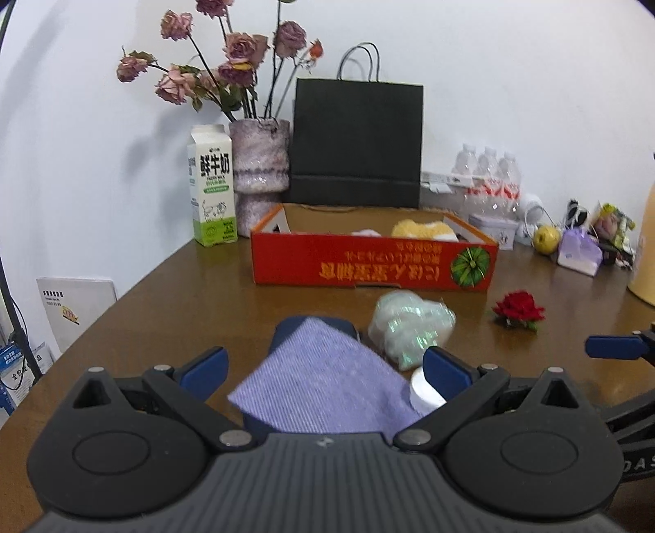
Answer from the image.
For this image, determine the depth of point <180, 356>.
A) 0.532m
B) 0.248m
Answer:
B
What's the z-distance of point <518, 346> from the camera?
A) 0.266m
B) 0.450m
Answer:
A
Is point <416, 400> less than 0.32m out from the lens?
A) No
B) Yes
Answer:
B
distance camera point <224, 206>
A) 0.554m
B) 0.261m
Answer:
A
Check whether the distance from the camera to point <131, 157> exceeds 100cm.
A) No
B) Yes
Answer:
A
